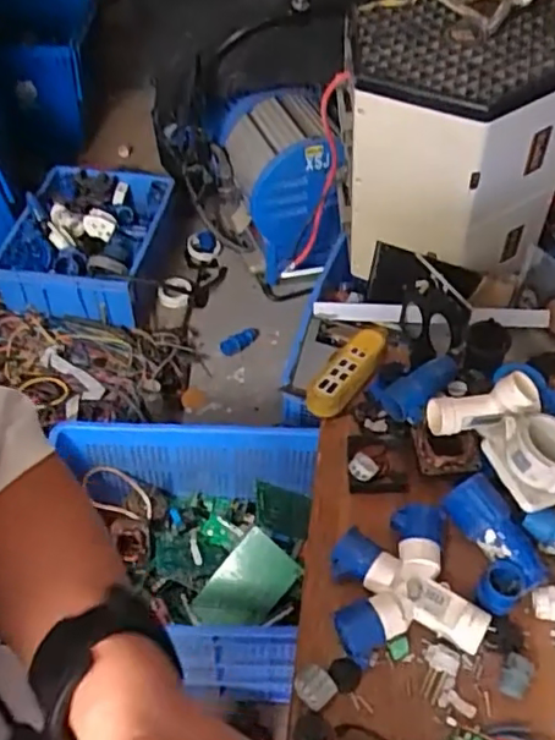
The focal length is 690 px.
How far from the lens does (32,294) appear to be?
1936 mm

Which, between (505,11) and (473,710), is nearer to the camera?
(473,710)

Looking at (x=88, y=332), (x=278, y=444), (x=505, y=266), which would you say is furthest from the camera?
(x=88, y=332)

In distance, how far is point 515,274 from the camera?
164.7 centimetres

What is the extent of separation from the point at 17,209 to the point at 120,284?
391mm

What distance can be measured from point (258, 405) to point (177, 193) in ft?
2.71

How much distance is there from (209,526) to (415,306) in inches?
25.86

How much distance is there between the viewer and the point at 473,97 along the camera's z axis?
4.097ft

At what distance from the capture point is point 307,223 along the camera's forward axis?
1.93 m

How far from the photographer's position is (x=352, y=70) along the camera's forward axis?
1.34 metres

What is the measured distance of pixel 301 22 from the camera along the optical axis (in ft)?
5.32

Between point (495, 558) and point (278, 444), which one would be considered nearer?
point (495, 558)

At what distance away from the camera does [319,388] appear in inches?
40.69

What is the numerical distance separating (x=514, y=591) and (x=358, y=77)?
0.94 metres

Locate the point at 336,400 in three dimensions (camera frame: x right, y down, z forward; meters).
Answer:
(0.088, 0.045, 1.026)

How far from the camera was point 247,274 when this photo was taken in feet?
7.13

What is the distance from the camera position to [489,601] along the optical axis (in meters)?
0.84

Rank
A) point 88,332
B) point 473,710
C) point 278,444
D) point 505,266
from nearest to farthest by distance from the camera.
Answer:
1. point 473,710
2. point 278,444
3. point 505,266
4. point 88,332

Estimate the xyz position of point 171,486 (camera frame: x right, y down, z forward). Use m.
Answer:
(-0.236, 0.258, 1.558)

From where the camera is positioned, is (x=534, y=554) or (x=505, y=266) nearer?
(x=534, y=554)

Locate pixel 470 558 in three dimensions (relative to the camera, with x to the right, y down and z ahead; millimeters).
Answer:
(252, 245, 916)

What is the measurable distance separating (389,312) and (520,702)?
88.4 cm

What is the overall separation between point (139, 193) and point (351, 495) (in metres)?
1.44
